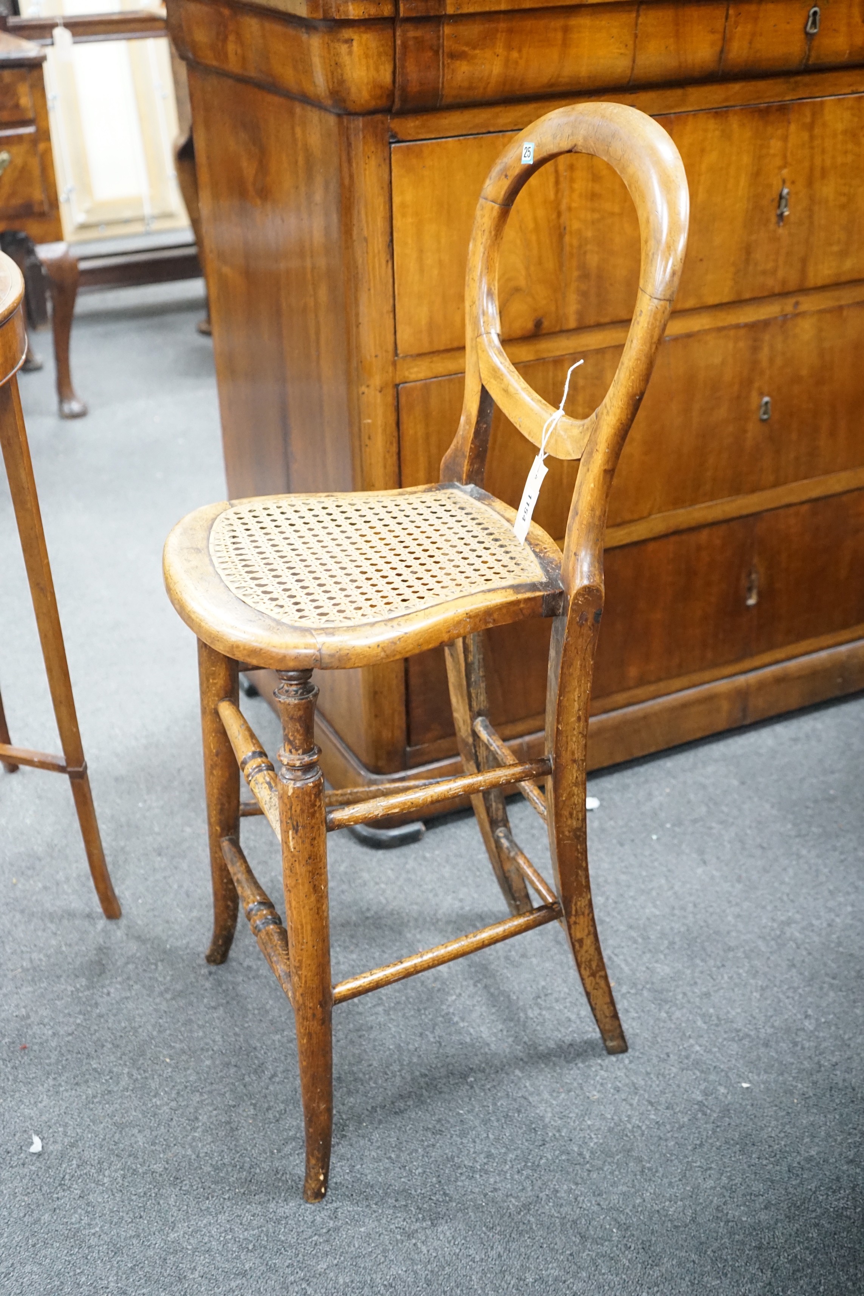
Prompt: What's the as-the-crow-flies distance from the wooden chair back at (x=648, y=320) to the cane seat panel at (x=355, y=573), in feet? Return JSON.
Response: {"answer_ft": 1.1}

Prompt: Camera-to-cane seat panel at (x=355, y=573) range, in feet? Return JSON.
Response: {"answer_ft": 5.6}

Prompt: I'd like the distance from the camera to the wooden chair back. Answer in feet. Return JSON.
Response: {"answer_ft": 5.1}

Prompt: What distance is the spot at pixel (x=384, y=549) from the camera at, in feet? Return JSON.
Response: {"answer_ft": 5.7}

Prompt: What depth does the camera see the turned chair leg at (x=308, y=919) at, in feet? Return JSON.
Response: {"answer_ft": 5.5}

